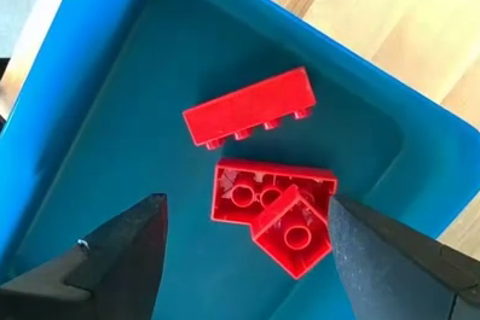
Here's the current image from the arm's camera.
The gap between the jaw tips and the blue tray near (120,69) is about 158 mm.
